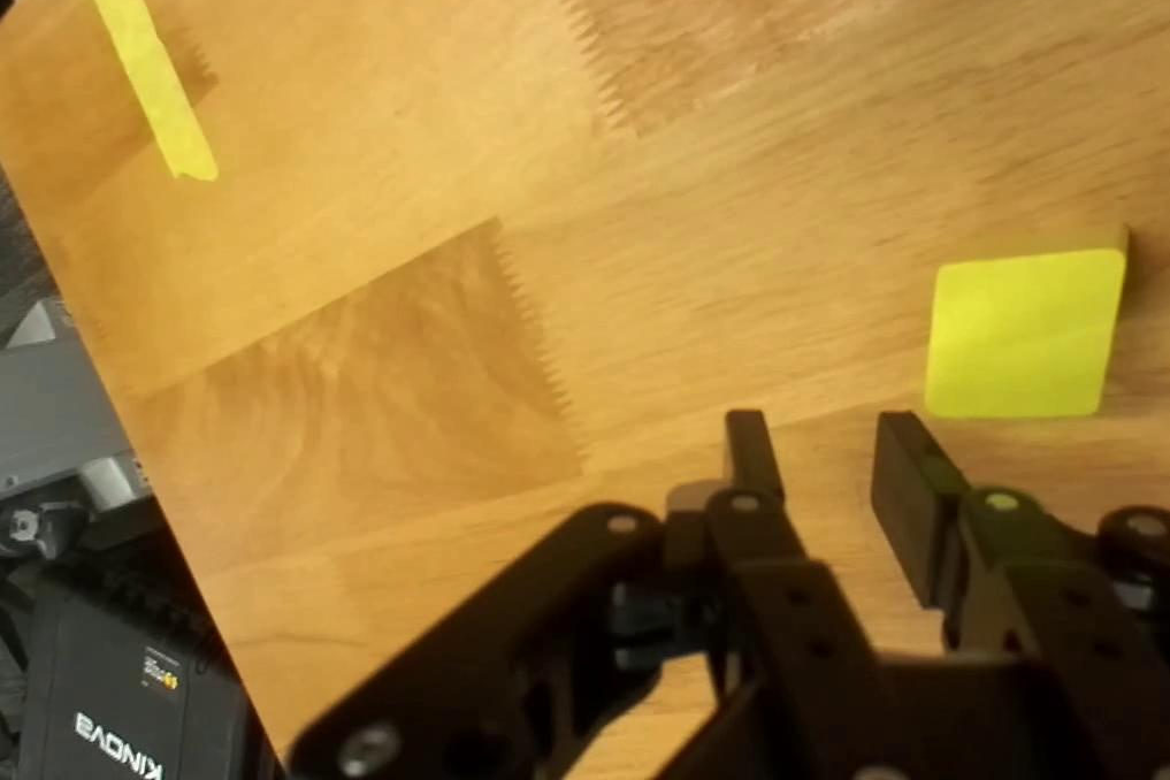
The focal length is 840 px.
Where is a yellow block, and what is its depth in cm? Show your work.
Position in the image: (1023, 306)
Opposite edges: (1026, 254), (1026, 417)
Size in the image = 417 - 254 = 163 px
True size ≈ 2.9 cm
Distance = focal length · true size / size in the image = 840 · 2.9 / 163 = 14.9 cm
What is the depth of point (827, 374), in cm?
19.8
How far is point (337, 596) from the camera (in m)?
0.318
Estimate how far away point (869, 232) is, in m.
0.185
